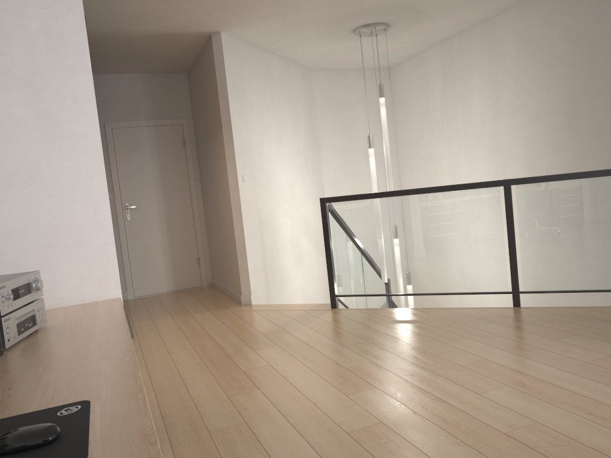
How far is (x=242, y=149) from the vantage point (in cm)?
535

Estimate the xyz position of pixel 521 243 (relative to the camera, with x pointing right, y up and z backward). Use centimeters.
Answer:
(167, -11, -409)

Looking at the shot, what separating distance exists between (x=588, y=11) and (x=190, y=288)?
5.15 meters

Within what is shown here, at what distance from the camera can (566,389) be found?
254 cm

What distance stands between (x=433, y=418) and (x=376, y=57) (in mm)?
5466

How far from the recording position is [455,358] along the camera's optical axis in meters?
3.13

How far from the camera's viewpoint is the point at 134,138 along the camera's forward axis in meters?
6.38

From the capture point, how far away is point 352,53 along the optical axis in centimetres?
653

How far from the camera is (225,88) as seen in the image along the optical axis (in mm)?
5177

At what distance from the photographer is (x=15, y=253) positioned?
74.7 inches

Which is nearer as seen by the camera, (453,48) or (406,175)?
(453,48)

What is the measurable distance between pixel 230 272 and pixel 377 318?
2.03 meters

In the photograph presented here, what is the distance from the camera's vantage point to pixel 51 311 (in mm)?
1885

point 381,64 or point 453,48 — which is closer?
point 453,48

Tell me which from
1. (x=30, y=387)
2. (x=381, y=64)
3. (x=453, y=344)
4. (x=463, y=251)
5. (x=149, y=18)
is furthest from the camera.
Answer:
(x=381, y=64)

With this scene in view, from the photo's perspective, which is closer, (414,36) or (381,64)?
(414,36)

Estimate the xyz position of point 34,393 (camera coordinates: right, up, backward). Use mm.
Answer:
(-519, -316, -1014)

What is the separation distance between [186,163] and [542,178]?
4.23 metres

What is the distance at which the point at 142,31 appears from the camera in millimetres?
4895

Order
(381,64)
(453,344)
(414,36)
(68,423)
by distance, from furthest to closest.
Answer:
(381,64) > (414,36) > (453,344) > (68,423)

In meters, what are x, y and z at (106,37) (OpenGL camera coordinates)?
(-1.86, 1.79, -4.95)

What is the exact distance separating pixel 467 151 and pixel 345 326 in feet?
10.4

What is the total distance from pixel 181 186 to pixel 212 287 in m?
1.32
